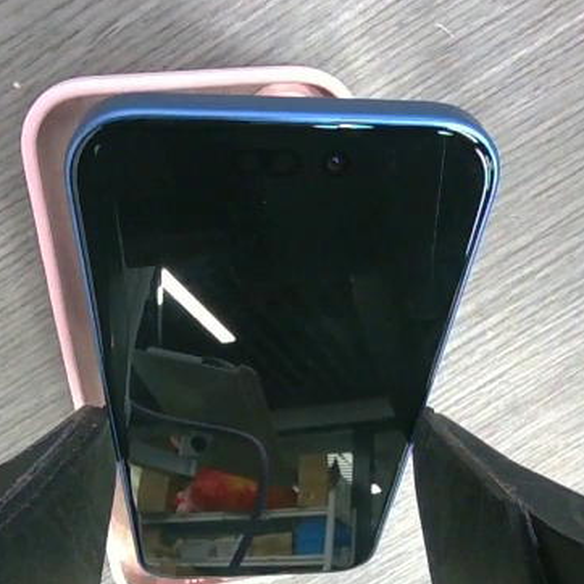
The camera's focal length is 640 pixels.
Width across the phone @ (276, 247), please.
About 7.0 cm

